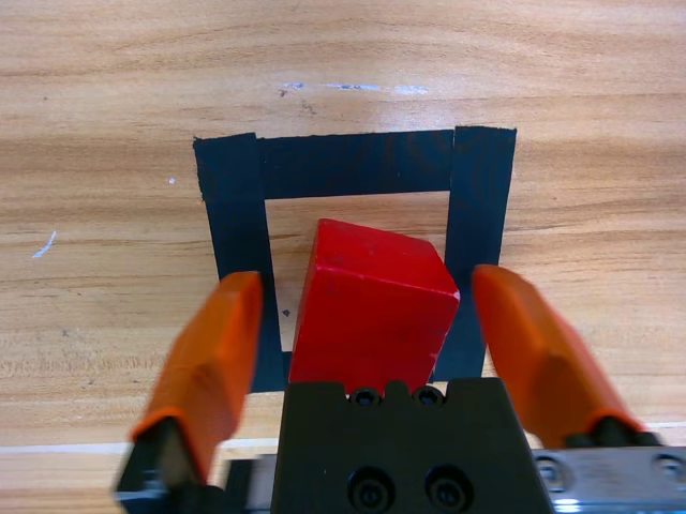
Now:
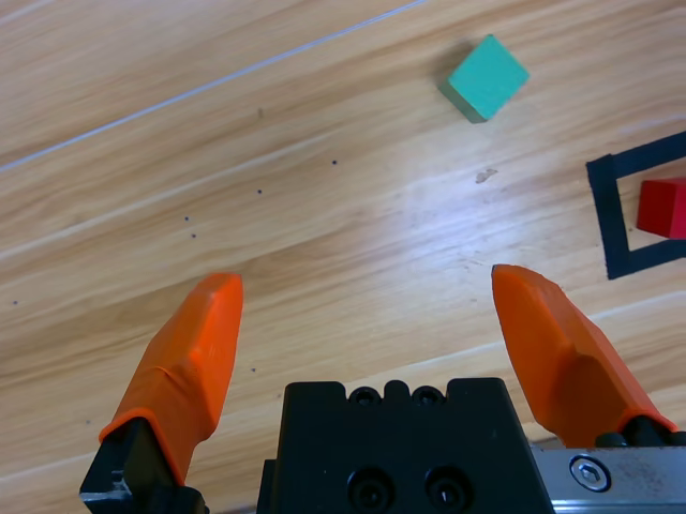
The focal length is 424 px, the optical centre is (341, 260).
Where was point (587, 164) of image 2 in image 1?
[198, 144]
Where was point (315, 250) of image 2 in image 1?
out of view
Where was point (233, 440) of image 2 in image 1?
out of view
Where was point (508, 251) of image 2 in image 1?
[19, 290]
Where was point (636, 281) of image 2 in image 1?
hidden
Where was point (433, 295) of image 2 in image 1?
out of view
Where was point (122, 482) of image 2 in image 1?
on the gripper
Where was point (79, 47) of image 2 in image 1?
out of view
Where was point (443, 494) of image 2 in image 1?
on the gripper
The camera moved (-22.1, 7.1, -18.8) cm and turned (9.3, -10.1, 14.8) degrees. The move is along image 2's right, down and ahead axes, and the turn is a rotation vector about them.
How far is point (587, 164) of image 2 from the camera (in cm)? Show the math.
Same point in image 1: (198, 144)
Lens distortion: small
Without the rotation = (198, 144) rotated by (-9.3, 10.1, -14.8) degrees = (265, 246)
Disparity in x = 265 − 587 = -322 px
Pixels from centre = 265 − 341 = -76 px
Depth = (focal length × move right − pixels from centre × move ahead) / disparity = (424 × (-22.1) − (-76) × (-18.8)) / (-322) = (-9370.4 − 1428.8) / (-322) = -10799.2 / (-322) = 33.5 cm
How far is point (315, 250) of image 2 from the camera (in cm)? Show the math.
Same point in image 1: out of view, so can't triangulate
Depth by eye ≈ 36.4 cm
